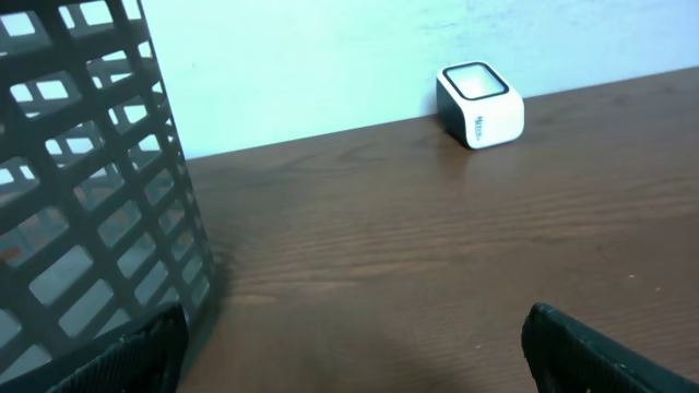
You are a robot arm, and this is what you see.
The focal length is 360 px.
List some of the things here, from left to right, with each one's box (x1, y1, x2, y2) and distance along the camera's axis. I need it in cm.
gray plastic basket: [0, 0, 214, 383]; 17.2 cm
white black cube device: [437, 61, 524, 150]; 46.3 cm

